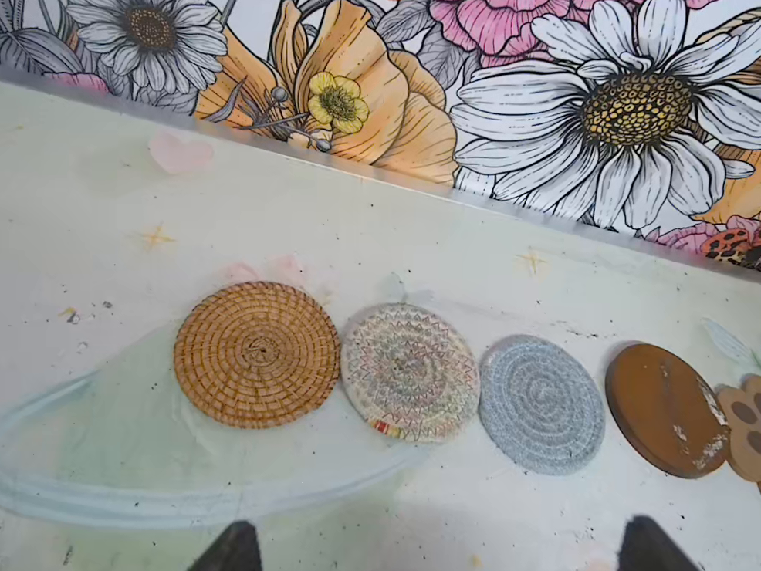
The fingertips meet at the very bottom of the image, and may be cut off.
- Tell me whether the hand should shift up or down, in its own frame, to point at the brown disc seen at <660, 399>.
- down
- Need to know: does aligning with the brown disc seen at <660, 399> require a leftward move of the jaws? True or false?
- false
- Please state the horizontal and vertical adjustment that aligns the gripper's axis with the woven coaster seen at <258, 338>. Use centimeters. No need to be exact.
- left: 12 cm, down: 12 cm
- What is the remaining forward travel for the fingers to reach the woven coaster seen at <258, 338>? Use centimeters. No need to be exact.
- 24 cm
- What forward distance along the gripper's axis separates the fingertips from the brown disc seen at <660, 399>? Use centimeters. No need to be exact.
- 28 cm
